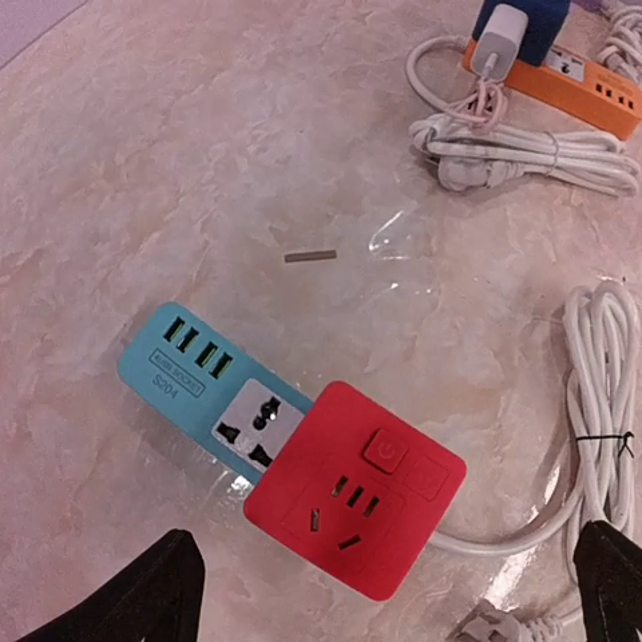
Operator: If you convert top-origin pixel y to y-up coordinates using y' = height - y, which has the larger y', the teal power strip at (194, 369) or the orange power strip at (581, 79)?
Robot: the orange power strip
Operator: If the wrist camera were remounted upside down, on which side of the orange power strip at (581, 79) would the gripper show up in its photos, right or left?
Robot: right
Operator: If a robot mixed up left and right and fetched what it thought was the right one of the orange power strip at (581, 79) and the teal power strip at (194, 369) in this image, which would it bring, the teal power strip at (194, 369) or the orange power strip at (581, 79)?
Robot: the teal power strip
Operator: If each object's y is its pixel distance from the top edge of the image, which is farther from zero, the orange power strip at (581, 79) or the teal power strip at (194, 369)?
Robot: the teal power strip
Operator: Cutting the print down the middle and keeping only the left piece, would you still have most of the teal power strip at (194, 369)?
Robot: yes
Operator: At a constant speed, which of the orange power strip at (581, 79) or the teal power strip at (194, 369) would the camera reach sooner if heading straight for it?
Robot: the teal power strip
